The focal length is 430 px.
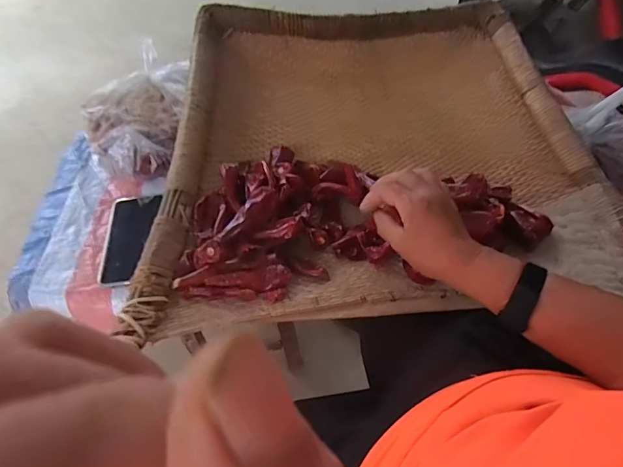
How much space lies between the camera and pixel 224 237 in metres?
0.537

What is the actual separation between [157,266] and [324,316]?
0.197 m

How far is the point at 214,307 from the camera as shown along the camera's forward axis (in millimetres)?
488

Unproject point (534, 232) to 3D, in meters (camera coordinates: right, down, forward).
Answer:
(0.296, -0.001, 0.554)

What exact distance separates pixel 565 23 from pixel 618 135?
0.783 m

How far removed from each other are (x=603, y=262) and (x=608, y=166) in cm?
21.6

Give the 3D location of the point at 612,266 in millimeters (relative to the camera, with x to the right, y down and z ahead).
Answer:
(382, 41, 519)

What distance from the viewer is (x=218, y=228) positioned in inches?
22.34

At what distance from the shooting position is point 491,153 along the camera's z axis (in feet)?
2.380

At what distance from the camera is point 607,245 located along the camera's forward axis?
0.545m

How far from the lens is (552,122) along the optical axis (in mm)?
670

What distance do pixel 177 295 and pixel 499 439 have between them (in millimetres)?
369

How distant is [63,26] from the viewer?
218.6 cm

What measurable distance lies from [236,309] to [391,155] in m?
0.403

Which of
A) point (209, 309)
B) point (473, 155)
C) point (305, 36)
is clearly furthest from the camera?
point (305, 36)

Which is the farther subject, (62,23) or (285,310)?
(62,23)

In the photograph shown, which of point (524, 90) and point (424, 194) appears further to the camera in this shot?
point (524, 90)

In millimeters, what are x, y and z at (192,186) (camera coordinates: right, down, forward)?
(-159, -62, 615)

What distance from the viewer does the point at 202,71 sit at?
73.9cm

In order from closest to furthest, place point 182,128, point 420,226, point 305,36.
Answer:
point 420,226 < point 182,128 < point 305,36

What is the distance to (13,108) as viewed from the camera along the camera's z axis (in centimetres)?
189.8

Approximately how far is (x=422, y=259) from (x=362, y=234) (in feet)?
0.578

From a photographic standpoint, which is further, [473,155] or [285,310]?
[473,155]
